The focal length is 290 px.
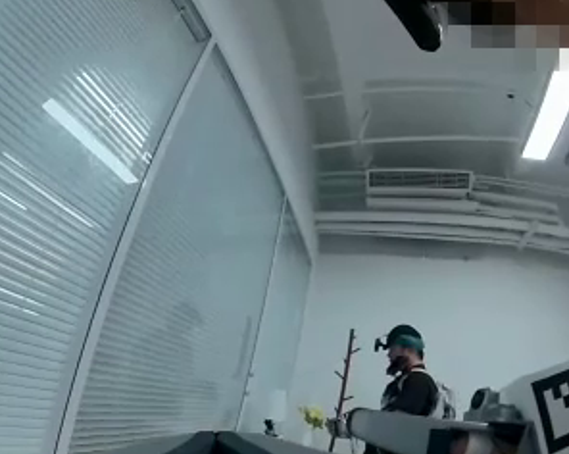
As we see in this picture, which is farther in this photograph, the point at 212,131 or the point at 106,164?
the point at 212,131

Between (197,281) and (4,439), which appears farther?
(197,281)

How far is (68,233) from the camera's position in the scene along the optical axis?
1.704 feet

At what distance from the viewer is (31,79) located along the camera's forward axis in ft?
1.440

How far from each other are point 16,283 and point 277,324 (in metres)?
1.624

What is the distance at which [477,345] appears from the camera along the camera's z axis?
91.30 inches

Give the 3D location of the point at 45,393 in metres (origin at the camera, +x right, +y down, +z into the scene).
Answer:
(-0.495, 0.336, 0.403)

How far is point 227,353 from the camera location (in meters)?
1.193

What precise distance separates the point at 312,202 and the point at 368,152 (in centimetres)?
74.3

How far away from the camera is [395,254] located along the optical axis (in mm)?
2903

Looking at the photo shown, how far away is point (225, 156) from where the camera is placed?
1.233 meters

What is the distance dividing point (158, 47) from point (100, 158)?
0.470 meters

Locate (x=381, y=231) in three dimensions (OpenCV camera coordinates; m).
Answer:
(0.889, 0.028, 2.726)

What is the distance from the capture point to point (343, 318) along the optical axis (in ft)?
8.536

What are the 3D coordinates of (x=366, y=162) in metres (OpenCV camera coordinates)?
(0.793, -0.629, 2.919)

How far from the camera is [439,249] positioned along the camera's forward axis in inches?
112.74

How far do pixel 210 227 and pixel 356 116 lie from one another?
1.860 metres

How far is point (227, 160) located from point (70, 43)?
770 millimetres

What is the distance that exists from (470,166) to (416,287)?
1288 millimetres

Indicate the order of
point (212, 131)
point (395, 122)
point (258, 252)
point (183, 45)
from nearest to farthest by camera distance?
point (183, 45) < point (212, 131) < point (258, 252) < point (395, 122)

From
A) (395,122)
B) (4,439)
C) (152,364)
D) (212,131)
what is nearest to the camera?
(4,439)

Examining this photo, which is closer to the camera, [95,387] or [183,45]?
[95,387]

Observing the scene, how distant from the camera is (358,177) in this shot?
2930mm
